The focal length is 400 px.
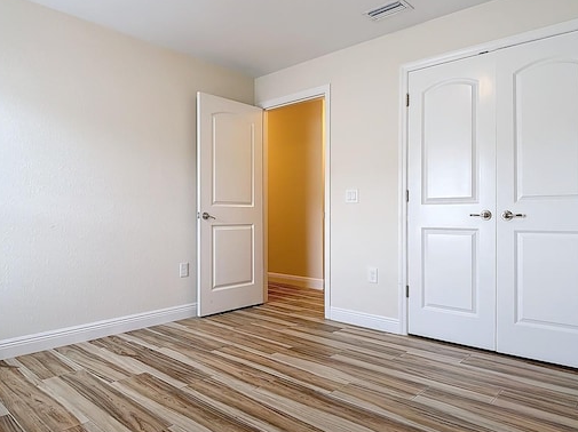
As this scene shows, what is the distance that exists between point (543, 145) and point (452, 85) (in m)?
0.75

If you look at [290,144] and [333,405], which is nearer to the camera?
[333,405]

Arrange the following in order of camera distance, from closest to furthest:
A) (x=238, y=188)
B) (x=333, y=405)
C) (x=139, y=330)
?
(x=333, y=405), (x=139, y=330), (x=238, y=188)

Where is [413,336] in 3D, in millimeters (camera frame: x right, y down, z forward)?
(949, 926, 3216)

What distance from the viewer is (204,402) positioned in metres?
1.99

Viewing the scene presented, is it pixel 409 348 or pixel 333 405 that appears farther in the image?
pixel 409 348

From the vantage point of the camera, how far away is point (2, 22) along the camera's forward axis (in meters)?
2.49

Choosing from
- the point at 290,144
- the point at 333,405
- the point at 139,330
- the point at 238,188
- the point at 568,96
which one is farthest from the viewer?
the point at 290,144

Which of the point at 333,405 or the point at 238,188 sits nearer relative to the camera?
the point at 333,405

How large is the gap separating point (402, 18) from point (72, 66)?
2472mm

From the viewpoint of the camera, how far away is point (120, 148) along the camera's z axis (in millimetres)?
3144

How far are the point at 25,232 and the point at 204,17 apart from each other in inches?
77.9

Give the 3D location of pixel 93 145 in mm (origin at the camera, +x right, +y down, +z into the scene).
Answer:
(-1496, -537, 2969)

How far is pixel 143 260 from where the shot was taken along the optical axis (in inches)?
130

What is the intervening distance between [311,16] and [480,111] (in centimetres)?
138

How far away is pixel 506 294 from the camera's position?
2.81 metres

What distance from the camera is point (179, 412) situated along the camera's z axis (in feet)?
6.20

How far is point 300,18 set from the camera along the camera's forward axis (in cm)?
299

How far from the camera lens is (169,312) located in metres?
3.50

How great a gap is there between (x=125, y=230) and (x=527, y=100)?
3.03m

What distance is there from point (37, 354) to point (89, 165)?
137 centimetres

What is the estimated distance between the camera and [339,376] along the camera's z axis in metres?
2.37

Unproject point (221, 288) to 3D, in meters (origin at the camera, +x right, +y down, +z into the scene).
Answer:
(-0.65, 0.69, 3.83)
